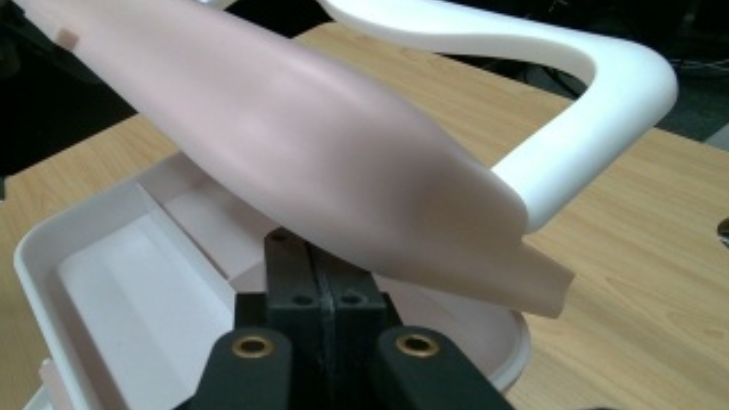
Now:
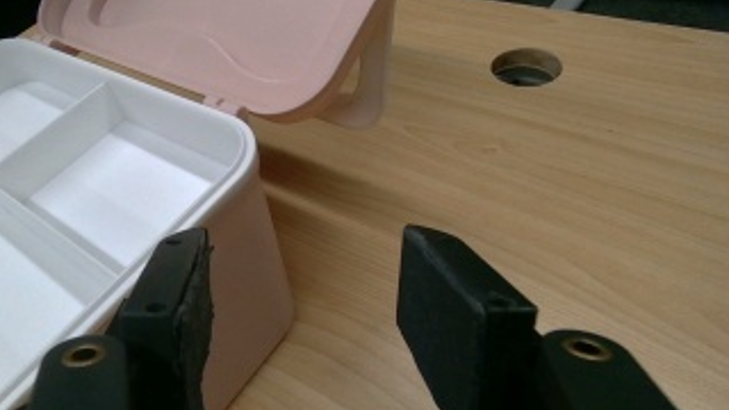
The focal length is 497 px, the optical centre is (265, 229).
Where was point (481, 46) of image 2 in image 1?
[704, 202]
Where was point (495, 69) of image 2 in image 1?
[721, 230]
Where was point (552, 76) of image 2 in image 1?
out of view
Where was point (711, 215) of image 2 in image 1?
out of view
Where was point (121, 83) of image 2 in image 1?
hidden
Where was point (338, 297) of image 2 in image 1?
out of view
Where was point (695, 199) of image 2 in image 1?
out of view
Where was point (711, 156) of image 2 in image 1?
out of view
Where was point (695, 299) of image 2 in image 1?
out of view
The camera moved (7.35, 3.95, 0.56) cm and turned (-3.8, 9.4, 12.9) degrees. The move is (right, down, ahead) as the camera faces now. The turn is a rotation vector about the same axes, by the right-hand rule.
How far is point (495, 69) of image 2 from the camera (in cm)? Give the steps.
In image 1: (721, 230)
Lens distortion: small
Without the rotation = (721, 230) rotated by (3.8, -9.4, -12.9) degrees = (580, 117)
Disparity in x = 580 - 495 = 85 px
Pixels from centre = 580 - 265 = 315 px
Depth = (focal length × move right - pixels from centre × move ahead) / disparity = (497 × 7.35 - 315 × 0.56) / 85 = (3652.95 - 176.4) / 85 = 3476.55 / 85 = 40.9 cm
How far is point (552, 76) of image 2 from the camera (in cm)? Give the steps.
In image 1: out of view, so can't triangulate
Depth by eye ≈ 38.0 cm
